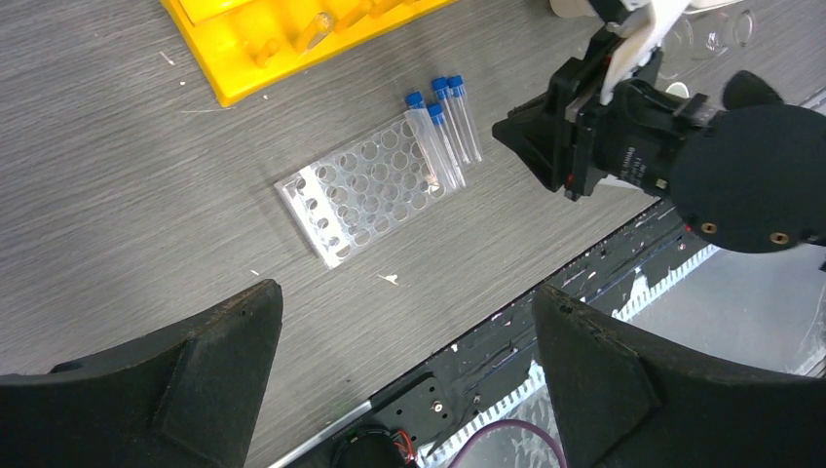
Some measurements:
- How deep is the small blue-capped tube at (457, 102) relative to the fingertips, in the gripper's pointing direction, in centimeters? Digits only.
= 25.7
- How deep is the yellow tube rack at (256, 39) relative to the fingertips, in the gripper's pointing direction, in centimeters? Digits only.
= 21.3
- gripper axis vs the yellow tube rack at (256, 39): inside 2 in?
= No
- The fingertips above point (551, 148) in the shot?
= No
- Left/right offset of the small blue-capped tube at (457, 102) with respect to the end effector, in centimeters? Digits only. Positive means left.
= -4.3
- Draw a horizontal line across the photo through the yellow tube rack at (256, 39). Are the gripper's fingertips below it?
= Yes
